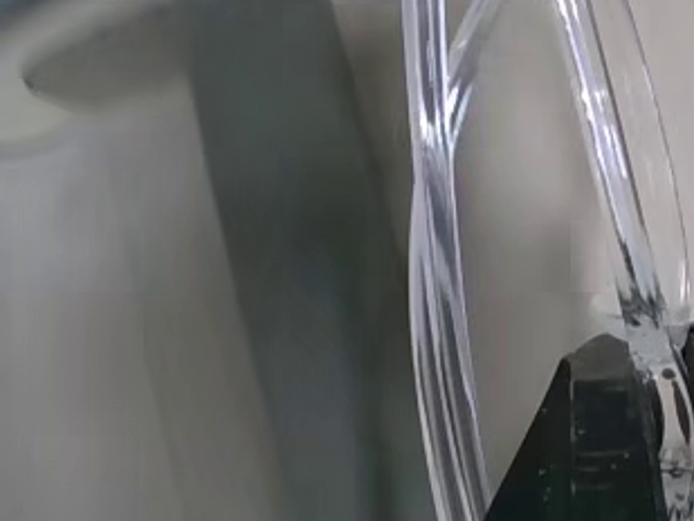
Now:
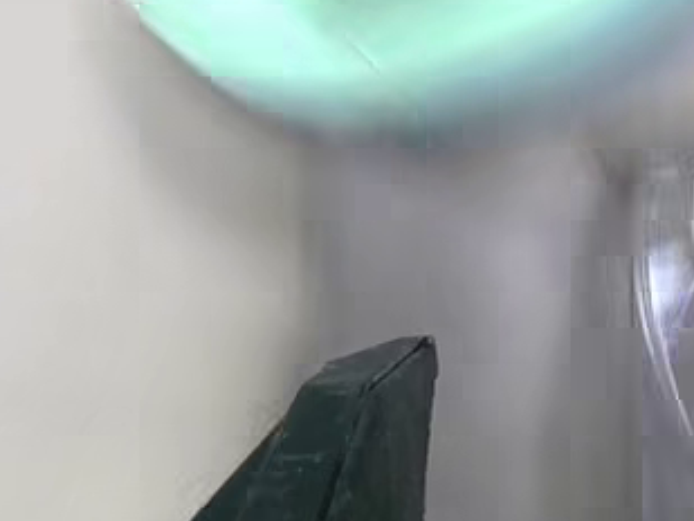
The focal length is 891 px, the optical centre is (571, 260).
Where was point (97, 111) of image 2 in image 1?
out of view
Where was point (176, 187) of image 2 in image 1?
out of view
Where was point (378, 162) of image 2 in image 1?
out of view
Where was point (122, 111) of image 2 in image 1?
out of view
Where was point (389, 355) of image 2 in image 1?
on the gripper
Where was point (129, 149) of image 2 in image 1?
out of view
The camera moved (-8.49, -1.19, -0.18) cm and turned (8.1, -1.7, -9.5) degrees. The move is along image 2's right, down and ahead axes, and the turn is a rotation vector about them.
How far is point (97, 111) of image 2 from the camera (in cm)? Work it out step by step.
In image 1: out of view, so can't triangulate
Depth ≈ 22.2 cm
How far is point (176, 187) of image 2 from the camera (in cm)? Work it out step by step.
In image 1: out of view, so can't triangulate
Depth ≈ 21.1 cm
